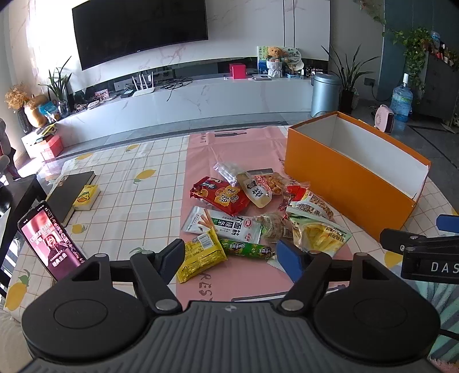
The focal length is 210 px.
Q1. Which way should the gripper drift, left or right, to bump into the small yellow box located at (85, 196)? Format: JSON
A1. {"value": "left"}

Q2. If a pointer landed on the black book when it was meant for the yellow packet located at (201, 254), which direction would correct it, right or left? Format: JSON
A2. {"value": "right"}

Q3. Should a rope on the small yellow box located at (85, 196) be pulled leftwards to centre it in the frame? Format: JSON
A3. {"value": "no"}

Q4. If the white-green packet located at (227, 222) slides right in the image, does the sideways gap between it and the black book get smaller? Format: JSON
A4. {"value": "no"}

